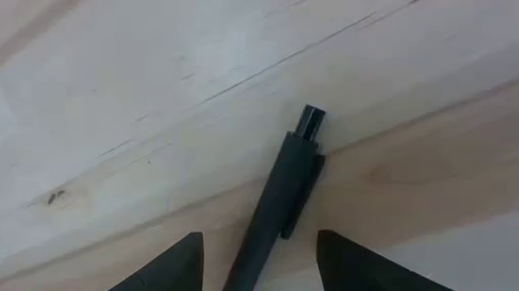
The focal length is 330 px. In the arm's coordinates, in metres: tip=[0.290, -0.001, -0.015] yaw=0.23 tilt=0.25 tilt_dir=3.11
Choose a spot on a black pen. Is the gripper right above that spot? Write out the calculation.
Black pen: pixel (265, 230)
Where the gripper would land: (262, 241)
Offset right in the image: about 0.001 m
Offset up in the image: about 0.006 m
Image right, in the arm's axes = (cos(yaw), sin(yaw)) = (cos(0.23), sin(0.23)) = (0.974, 0.228)
Image up, in the arm's axes = (-sin(yaw), cos(yaw)) = (-0.228, 0.974)
Move = offset right * image right + offset up * image up = 0.001 * (0.974, 0.228) + 0.006 * (-0.228, 0.974) = (0.000, 0.006) m
Goal = tip + move = (0.290, -0.001) + (0.000, 0.006) = (0.290, 0.005) m
Length of the move = sqrt(0.000^2 + 0.006^2) = 0.006 m
Lined up (within 0.02 m)? 0.006 < 0.02, so yes
